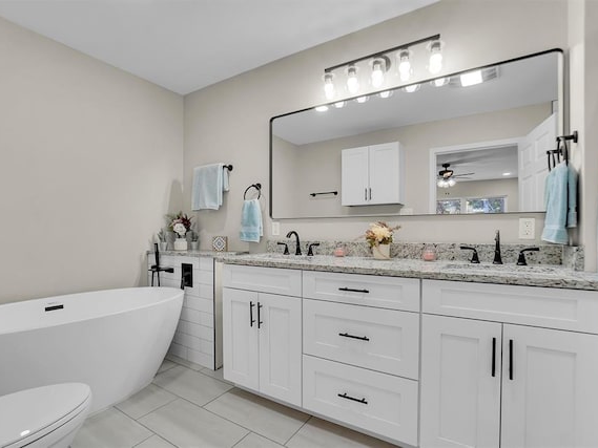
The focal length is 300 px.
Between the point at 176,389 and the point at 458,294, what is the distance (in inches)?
78.3

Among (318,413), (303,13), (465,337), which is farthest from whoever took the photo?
(303,13)

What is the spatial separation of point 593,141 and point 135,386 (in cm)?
294

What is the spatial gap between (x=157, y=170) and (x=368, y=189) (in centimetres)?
213

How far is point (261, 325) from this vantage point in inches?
75.1

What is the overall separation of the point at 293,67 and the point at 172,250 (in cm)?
203

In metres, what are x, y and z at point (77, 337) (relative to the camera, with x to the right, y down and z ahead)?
(-1.24, 0.64, 1.67)

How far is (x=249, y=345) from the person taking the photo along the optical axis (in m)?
1.95

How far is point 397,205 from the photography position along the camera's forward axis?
80.9 inches

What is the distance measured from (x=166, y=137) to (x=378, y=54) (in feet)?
7.25

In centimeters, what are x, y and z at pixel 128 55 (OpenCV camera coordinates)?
(-143, -142, 252)

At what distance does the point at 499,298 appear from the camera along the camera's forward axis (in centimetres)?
127

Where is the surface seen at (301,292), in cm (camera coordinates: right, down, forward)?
(1, 40, 176)

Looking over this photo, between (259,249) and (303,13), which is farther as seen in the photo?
(259,249)

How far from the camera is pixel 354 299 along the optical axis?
1592 mm

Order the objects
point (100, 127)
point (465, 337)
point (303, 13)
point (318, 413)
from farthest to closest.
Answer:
1. point (100, 127)
2. point (303, 13)
3. point (318, 413)
4. point (465, 337)

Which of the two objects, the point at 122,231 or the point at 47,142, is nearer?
the point at 47,142

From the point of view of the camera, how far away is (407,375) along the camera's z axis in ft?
4.76

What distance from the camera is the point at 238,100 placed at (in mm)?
2870

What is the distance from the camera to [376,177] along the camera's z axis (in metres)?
2.13

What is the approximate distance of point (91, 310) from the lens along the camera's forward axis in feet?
7.73

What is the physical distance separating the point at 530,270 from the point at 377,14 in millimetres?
1833
